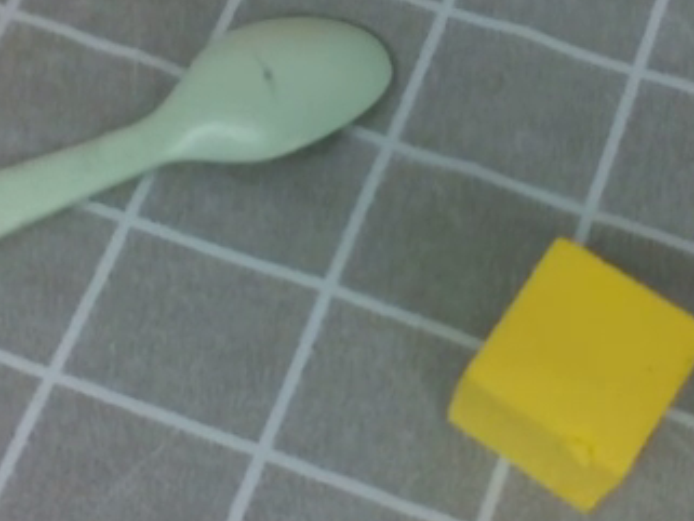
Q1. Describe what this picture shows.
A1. A pale green spoon and a yellow block lie on a grey surface marked with a grid of light lines.

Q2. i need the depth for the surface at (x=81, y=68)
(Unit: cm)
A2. About 31.0 centimetres.

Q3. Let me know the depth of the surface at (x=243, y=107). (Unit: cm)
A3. About 29.1 centimetres.

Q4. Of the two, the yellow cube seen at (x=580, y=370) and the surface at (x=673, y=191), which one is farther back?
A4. The surface at (x=673, y=191).

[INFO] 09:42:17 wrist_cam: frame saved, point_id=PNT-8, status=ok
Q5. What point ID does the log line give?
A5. The point ID in the log line is PNT-8.

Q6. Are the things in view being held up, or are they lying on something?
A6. Lying on the surface

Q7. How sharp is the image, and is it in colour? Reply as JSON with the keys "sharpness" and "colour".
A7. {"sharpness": "slightly soft", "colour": true}

